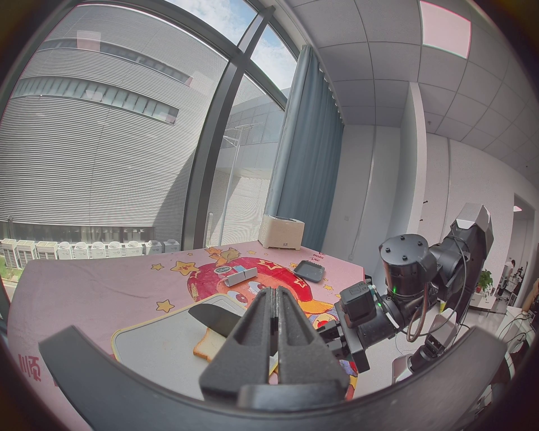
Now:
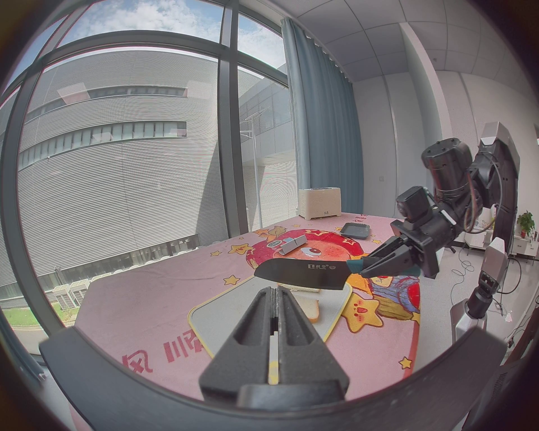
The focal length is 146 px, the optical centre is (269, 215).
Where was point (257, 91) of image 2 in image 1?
[256, 104]
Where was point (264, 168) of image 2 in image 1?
[239, 178]
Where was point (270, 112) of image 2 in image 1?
[261, 128]
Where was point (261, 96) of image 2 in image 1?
[258, 110]
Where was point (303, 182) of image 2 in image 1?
[271, 206]
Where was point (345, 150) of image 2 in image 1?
[320, 184]
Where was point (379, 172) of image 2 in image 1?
[346, 212]
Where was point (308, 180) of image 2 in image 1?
[276, 205]
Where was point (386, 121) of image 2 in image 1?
[365, 167]
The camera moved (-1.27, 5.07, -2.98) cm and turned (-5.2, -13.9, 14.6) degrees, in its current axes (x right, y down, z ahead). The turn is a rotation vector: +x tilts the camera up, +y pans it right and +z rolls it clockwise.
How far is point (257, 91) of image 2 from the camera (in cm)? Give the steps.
Same point in image 1: (256, 104)
Lens distortion: too large to triangulate
Depth: about 99.5 cm
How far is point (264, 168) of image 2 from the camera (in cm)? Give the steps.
Same point in image 1: (239, 178)
Lens distortion: small
With the camera's turn undone = (239, 178) rotated by (5.2, 13.9, -14.6) degrees = (264, 169)
Shift in y = 169 - 168 = 1 px, too small to triangulate
Depth: about 115.8 cm
